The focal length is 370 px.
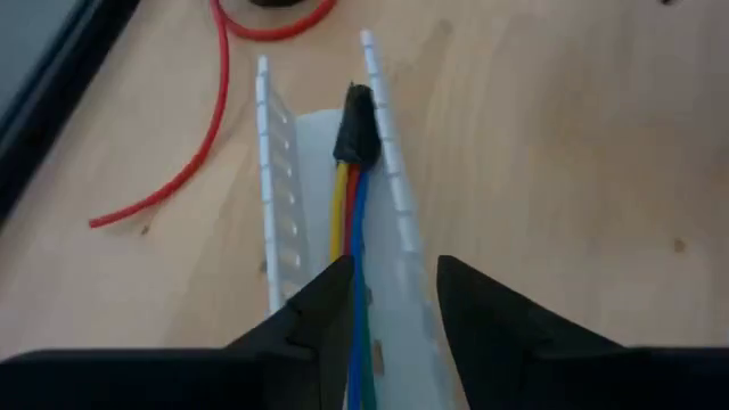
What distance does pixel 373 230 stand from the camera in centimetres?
16.6

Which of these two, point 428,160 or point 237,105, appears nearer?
point 428,160

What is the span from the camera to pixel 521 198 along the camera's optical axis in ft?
0.532

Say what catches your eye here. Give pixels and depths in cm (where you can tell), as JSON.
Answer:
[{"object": "loose red wire", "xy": [195, 160]}, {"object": "cables", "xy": [349, 216]}, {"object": "white slotted duct", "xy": [285, 195], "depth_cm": 16.5}]

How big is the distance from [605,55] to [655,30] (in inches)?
1.05

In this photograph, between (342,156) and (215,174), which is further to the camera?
(215,174)

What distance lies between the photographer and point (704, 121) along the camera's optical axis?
0.520 feet

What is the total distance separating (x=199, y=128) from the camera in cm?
20.6

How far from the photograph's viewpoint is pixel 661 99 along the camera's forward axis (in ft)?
0.541

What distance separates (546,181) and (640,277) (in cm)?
5.2

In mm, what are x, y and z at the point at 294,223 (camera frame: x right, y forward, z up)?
(-33, 166, -7)

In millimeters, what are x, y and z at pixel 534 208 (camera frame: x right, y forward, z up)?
(73, 160, 0)

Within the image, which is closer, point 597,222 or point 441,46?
point 597,222

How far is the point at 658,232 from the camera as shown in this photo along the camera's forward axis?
0.148 metres

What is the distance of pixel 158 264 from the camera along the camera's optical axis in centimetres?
18.3

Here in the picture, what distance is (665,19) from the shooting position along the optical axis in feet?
0.581

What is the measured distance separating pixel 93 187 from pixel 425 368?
20.2cm

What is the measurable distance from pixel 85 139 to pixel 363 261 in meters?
0.188
